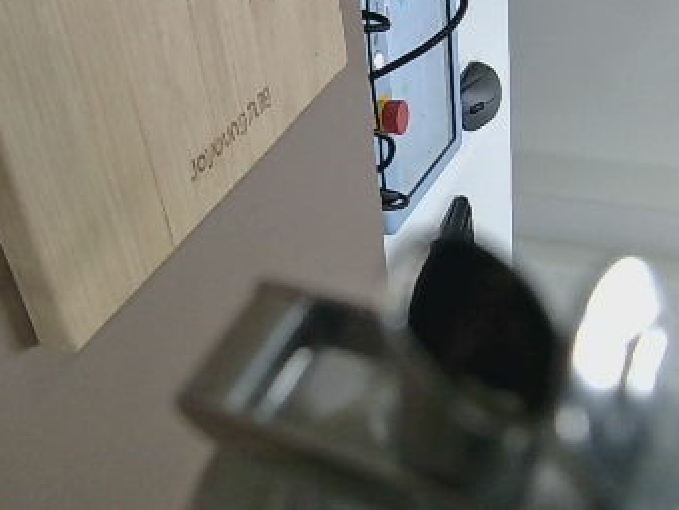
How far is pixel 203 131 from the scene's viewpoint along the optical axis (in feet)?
1.242

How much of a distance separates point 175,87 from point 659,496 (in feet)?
0.784

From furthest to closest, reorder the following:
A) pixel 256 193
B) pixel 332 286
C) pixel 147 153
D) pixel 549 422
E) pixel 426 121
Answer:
pixel 426 121
pixel 332 286
pixel 256 193
pixel 147 153
pixel 549 422

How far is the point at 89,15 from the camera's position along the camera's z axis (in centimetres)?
30.5

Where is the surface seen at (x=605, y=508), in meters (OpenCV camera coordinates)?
(0.051, 0.048, 0.180)

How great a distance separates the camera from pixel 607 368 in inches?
7.66

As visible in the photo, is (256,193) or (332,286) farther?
(332,286)

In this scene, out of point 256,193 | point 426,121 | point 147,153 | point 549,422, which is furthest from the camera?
point 426,121

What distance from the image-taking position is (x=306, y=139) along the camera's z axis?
505 mm

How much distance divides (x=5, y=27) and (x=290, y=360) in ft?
0.459

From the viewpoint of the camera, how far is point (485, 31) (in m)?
1.134

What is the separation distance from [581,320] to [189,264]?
24.0 centimetres

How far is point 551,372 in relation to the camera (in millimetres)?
192

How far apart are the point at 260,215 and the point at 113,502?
154mm

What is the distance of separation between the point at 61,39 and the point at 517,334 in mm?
183

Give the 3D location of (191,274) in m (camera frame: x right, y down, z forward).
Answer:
(-0.066, 0.008, 0.420)

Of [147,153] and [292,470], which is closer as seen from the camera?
[292,470]

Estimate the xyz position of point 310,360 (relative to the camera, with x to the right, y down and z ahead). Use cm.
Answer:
(-0.7, 2.4, 21.2)

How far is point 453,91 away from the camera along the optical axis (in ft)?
3.144

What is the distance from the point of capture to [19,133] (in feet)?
0.937

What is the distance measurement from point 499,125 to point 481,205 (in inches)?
4.72

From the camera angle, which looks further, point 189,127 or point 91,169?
point 189,127

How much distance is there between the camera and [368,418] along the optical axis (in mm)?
197
